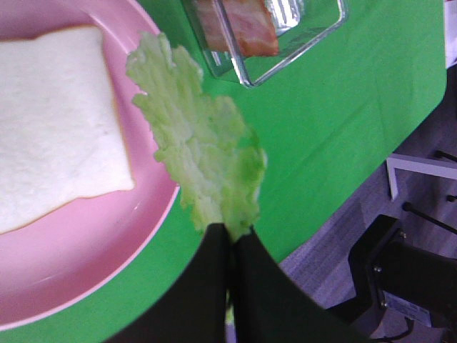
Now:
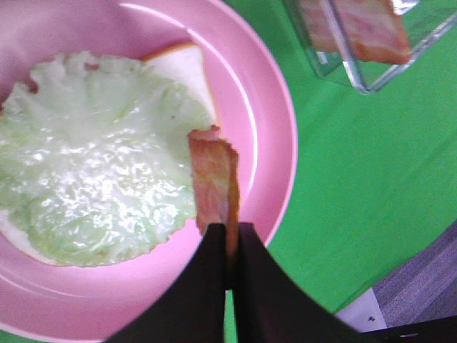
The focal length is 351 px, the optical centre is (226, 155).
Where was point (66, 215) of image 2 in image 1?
out of view
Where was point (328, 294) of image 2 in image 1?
hidden
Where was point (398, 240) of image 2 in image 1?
[286, 230]
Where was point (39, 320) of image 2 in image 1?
out of view
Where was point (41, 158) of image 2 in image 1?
out of view
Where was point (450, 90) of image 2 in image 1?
[322, 100]
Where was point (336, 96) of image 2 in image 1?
[230, 94]
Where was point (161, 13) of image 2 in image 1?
out of view
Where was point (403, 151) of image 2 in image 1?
[287, 149]
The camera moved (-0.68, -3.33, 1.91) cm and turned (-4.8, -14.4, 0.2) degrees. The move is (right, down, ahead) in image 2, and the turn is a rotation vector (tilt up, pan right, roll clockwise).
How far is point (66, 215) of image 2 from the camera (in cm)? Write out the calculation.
In image 1: out of view, so can't triangulate
Depth by eye ≈ 18.4 cm
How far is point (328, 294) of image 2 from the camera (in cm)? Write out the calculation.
In image 1: hidden, so can't triangulate
Depth by eye ≈ 32.7 cm
